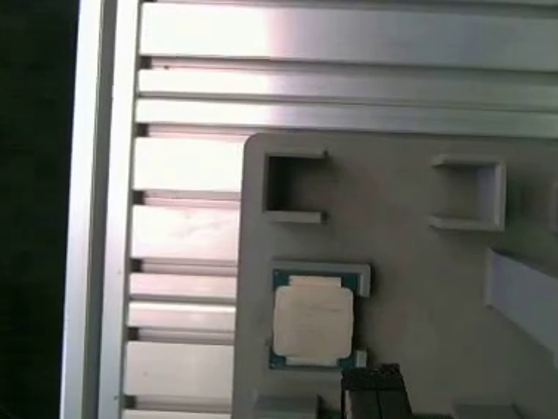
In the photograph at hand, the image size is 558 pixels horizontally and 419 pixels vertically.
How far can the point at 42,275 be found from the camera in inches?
49.35

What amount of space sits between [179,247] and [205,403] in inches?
3.63

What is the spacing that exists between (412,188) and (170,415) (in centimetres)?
19.3

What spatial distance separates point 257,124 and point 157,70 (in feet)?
0.224

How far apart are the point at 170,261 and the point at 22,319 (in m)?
1.029

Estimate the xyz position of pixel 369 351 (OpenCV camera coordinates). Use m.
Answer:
(0.052, 0.081, 0.337)

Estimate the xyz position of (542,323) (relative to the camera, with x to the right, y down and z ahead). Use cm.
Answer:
(11.1, 4.9, 24.1)

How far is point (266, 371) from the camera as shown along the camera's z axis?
0.331 m

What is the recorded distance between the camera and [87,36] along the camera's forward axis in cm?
35.1

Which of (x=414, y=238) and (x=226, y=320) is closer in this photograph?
(x=414, y=238)

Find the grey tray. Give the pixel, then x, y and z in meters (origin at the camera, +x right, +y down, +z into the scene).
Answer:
[430,275], at (0.086, 0.037, 0.331)

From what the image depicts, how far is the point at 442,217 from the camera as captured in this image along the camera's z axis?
0.988ft

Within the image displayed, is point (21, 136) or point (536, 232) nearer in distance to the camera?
point (536, 232)

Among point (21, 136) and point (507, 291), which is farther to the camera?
point (21, 136)

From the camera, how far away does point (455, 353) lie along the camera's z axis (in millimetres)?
332

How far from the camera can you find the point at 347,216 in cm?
33.4

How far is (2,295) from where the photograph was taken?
4.144 feet

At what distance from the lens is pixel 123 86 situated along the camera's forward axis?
0.351 metres
